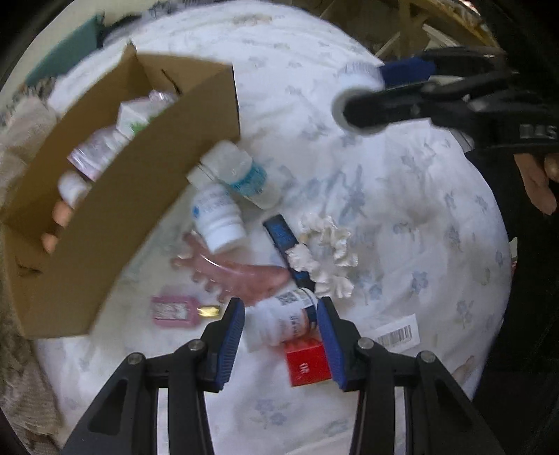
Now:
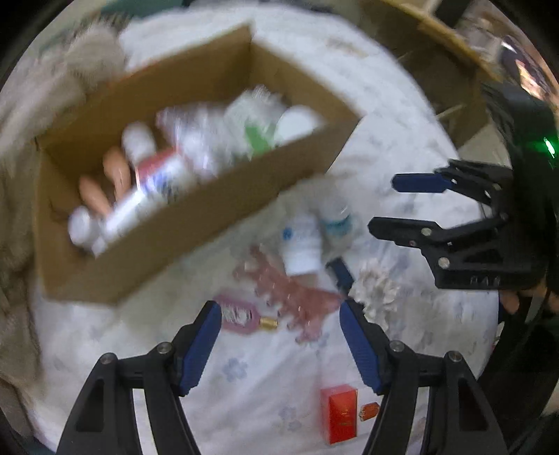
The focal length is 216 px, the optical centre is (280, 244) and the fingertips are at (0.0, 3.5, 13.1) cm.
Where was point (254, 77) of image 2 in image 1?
[154, 84]
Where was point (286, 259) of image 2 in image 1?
[206, 238]
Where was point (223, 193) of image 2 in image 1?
[117, 195]
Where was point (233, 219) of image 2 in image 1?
[154, 220]
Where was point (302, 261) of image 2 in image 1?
[217, 234]
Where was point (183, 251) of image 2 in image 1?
[123, 266]
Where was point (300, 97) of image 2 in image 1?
[187, 80]
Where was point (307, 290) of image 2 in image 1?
[246, 267]
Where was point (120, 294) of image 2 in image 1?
[89, 321]
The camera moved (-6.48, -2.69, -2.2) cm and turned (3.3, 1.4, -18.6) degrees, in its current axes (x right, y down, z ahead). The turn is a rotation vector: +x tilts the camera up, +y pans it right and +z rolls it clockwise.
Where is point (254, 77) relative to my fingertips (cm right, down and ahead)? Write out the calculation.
Match in image 1: (154, 84)
Lens distortion: too large to triangulate
Depth by eye ≈ 21.8 cm
Right of the camera ≈ -3.4 cm
Down from the camera ≈ -21.8 cm
From the fingertips = (right, down, depth) - fingertips = (-3.4, -21.8, 21.8) - (0.0, 3.5, 13.1) = (-3.4, -25.3, 8.7) cm
Is that point where the fingertips would close? no
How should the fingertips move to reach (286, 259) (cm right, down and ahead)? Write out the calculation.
Match in image 1: (206, 238)
Lens distortion: small
Corrected for the turn = (206, 238) rotated by (-3.3, -1.4, 18.6) degrees = (204, 226)
Disparity in x = 204 - 286 = -82 px
Pixels from centre = 204 - 280 = -76 px
Depth = (focal length * move right - pixels from centre * move ahead) / disparity = (216 * (-6.48) - (-76) * (-2.2)) / (-82) = (-1399.68 - 167.2) / (-82) = -1566.88 / (-82) = 19.1 cm
Right of the camera = (x - centre x) * depth / focal length = (286 - 280) * 19.1 / 216 = 0.5 cm
Down from the camera = (y - centre y) * depth / focal length = (259 - 244) * 19.1 / 216 = 1.3 cm
From the fingertips = (right, down, depth) - fingertips = (0.5, 1.3, 19.1) - (0.0, 3.5, 13.1) = (0.5, -2.2, 6.0) cm
Is that point where the fingertips would close? no
